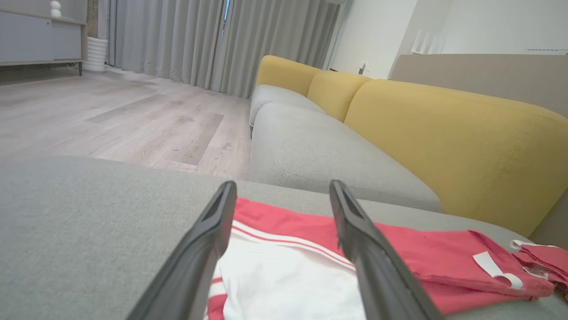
Where along the depth axis is pixel (140, 86), counting from the camera in m?

2.53 metres.

Where along the depth axis is pixel (217, 94), counting from the camera in m?

3.31 metres.

Where along the depth axis is pixel (20, 89), counting from the camera in m?

1.54 metres.

Where along the depth axis is pixel (304, 99), counting from the camera in m?

2.26 metres.

Where along the depth axis is pixel (168, 186), counting from the camera in m?

0.34 metres.

Where along the depth axis is pixel (145, 106), counting from the camera in m?

1.91 metres.

